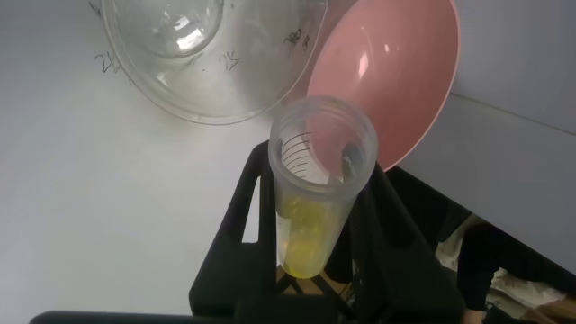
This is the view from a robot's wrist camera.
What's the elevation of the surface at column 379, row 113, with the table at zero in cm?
3.0 cm.

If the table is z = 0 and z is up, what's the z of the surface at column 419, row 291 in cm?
19.6 cm.

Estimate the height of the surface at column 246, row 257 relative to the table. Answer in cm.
16.6 cm.

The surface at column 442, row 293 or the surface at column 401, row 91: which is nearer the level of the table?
The surface at column 401, row 91.

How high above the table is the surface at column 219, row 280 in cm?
16.9 cm.

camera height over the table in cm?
21.5 cm.

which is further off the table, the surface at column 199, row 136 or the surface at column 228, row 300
The surface at column 228, row 300.

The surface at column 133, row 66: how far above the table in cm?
0.0 cm.

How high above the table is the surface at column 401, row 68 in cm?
3.1 cm.

